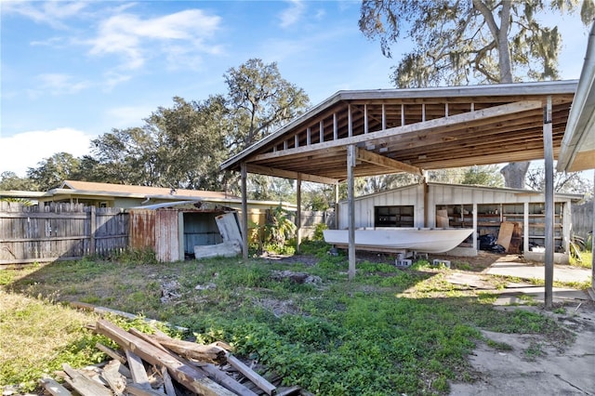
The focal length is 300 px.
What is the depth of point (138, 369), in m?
2.598
